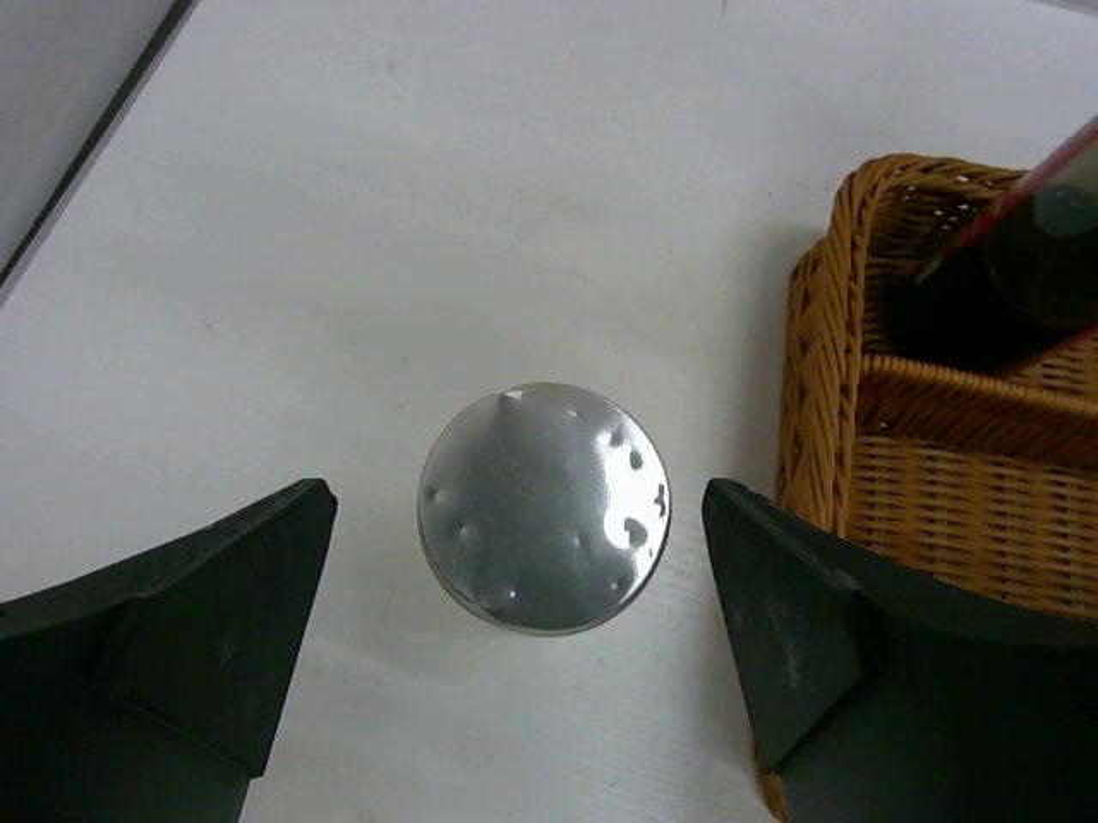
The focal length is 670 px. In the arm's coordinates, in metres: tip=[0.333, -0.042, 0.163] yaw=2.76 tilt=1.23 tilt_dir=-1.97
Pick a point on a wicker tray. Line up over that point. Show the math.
Wicker tray: at (963, 475)
Going straight down, the gripper lands at: (515, 496)
Offset right in the picture ~ 0.203 m
Offset up in the picture ~ 0.044 m
Picture right, in the arm's axes = (cos(yaw), sin(yaw)) = (cos(2.76), sin(2.76)) = (-0.928, 0.372)
Picture up, in the arm's axes = (-sin(yaw), cos(yaw)) = (-0.372, -0.928)
Move = offset right * picture right + offset up * picture up = 0.203 * (-0.928, 0.372) + 0.044 * (-0.372, -0.928) = (-0.205, 0.035) m
Goal = tip + move = (0.333, -0.042) + (-0.205, 0.035) = (0.128, -0.007) m
Length of the move = sqrt((-0.205)**2 + 0.035**2) = 0.208 m
Lined up before moving (within 0.02 m)? 0.208 >= 0.02, so no
